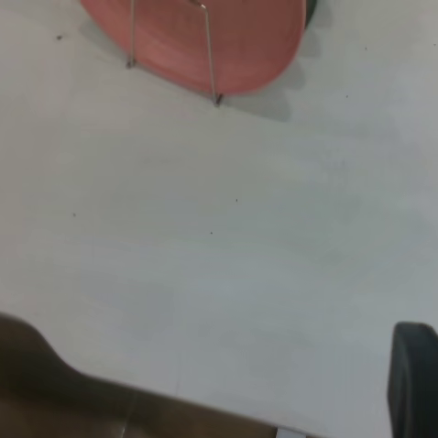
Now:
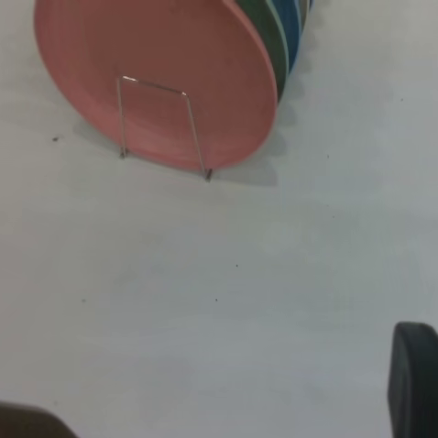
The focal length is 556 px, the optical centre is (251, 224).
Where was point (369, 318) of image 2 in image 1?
[364, 274]
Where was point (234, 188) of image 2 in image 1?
[243, 118]
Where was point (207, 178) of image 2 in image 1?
[216, 103]
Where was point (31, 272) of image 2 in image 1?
[20, 178]
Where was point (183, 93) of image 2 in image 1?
[202, 6]
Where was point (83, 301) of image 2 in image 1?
[71, 215]
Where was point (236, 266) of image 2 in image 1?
[235, 201]
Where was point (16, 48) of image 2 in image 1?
out of view
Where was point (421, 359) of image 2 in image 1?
on the gripper
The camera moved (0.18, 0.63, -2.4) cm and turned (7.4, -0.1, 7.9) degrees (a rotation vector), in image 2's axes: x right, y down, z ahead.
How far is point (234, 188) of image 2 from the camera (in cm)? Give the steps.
Match in image 1: (243, 118)
Lens distortion: small
With the camera's turn undone = (243, 118) rotated by (-7.4, 0.1, -7.9) degrees = (235, 193)
Shift in y = 193 − 188 = 5 px, too small to triangulate
Estimated depth ≈ 51.7 cm
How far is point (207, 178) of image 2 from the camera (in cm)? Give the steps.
Match in image 1: (216, 103)
Lens distortion: small
With the camera's turn undone = (216, 103) rotated by (-7.4, 0.1, -7.9) degrees = (207, 182)
Shift in y = 182 − 178 = 4 px, too small to triangulate
Estimated depth ≈ 52.2 cm
